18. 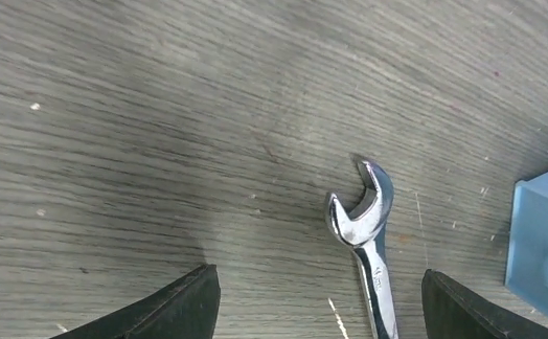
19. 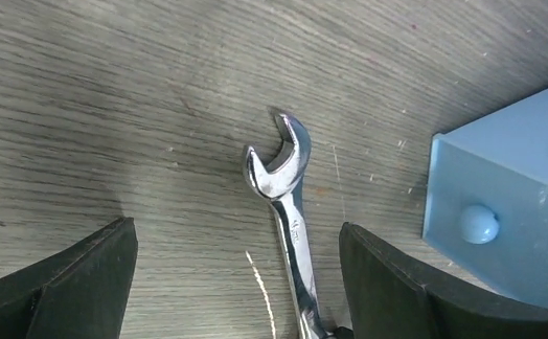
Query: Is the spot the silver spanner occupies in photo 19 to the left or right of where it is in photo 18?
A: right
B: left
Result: B
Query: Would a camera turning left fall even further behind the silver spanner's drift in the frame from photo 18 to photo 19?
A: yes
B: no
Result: B
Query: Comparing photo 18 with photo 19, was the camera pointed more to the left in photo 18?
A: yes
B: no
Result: A
